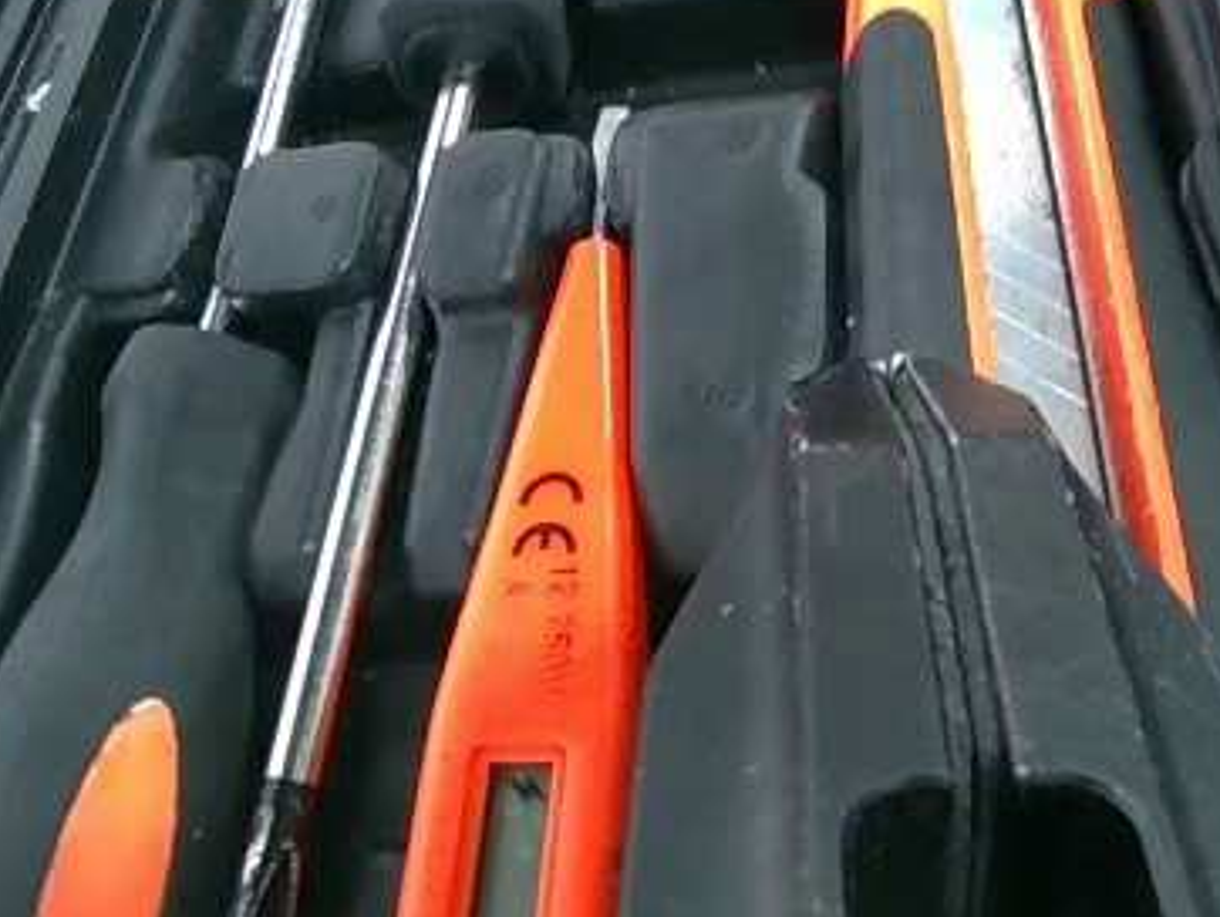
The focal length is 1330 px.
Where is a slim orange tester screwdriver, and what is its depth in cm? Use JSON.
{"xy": [524, 793], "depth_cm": 10.2}
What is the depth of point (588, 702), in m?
0.104
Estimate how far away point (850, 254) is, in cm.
12.0
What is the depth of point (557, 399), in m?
0.122
